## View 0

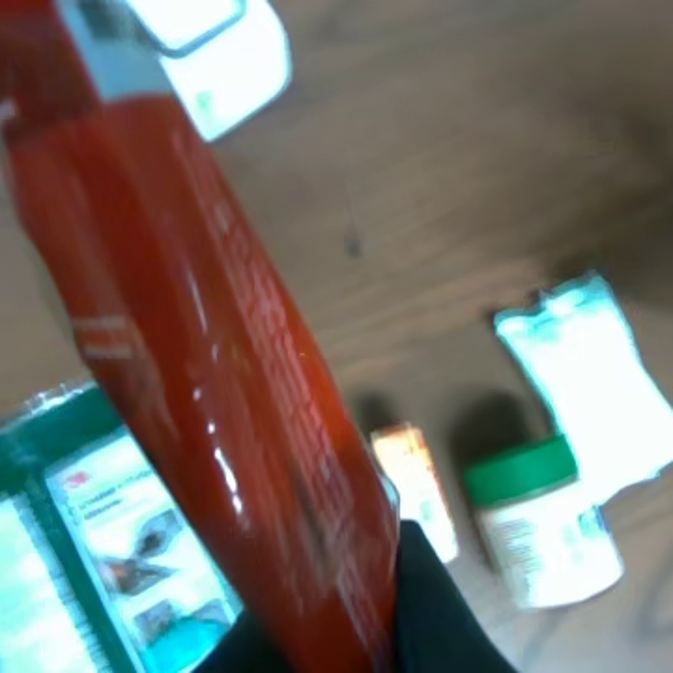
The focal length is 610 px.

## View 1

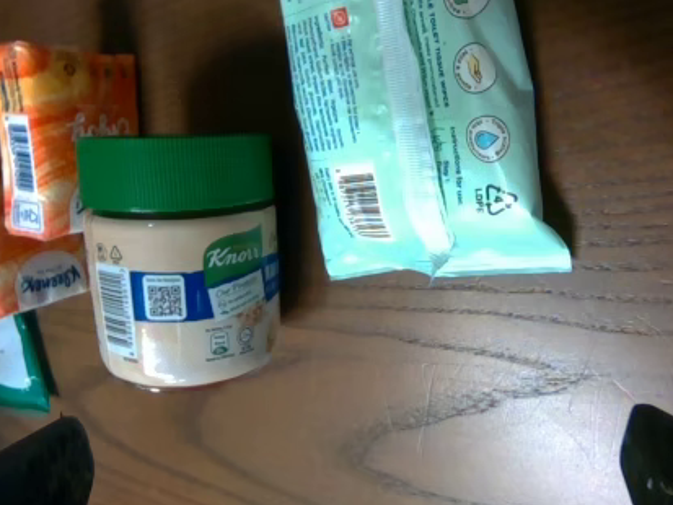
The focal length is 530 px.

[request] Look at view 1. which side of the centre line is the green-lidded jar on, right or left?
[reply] Left.
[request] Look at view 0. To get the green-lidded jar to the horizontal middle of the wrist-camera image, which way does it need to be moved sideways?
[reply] Left.
